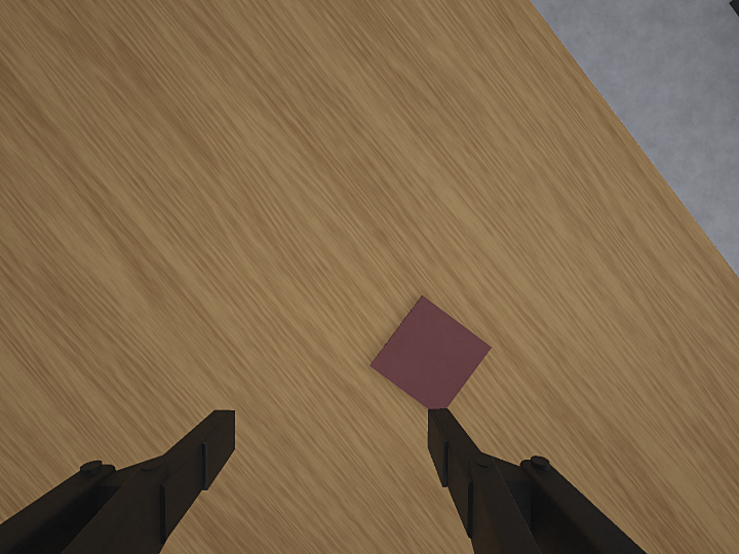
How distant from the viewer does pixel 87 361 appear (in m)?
0.214

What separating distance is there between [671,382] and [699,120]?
4.625ft

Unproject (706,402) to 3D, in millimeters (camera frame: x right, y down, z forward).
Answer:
(222, 83, 231)

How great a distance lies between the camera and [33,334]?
0.697 ft

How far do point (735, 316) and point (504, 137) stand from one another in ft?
0.633

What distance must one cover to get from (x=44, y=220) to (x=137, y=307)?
0.075 metres

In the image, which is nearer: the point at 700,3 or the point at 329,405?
the point at 329,405

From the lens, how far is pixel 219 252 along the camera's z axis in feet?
0.710

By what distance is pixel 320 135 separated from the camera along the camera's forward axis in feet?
0.716

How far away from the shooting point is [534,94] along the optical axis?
0.224m

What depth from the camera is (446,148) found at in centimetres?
22.2

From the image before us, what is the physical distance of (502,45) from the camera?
22.2cm

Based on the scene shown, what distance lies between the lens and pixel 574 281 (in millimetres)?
226

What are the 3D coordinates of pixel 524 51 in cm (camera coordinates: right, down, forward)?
(9.9, -14.3, 22.3)

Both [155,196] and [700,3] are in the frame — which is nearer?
[155,196]

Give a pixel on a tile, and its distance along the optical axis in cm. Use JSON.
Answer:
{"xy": [430, 355], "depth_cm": 22.0}

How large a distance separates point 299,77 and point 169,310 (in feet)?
0.539
